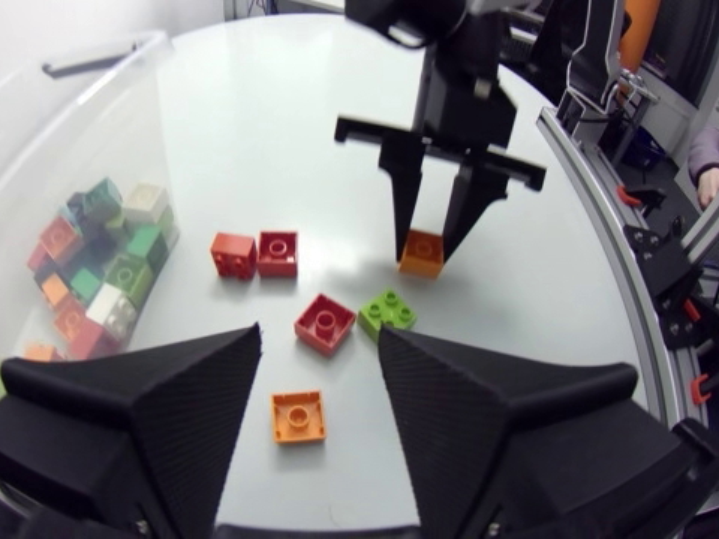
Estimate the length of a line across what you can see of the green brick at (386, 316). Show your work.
True span ≈ 3.5 cm
Edge pixels: (367, 332), (405, 303)
Span in pixels = √((405 - 367)² + (332 - 303)²) = 48 px
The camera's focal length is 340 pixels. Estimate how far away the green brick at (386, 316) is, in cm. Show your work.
Distance from the camera = focal length · true span / span in pixels = 340 · 3.5 / 48 = 24.8 cm
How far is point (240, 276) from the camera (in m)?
0.27
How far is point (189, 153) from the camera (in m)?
0.38
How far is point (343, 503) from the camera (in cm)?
17.0
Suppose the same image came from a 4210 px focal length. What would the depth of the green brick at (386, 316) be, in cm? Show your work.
Distance from the camera = focal length · true span / span in pixels = 4210 · 3.5 / 48 = 307.0 cm
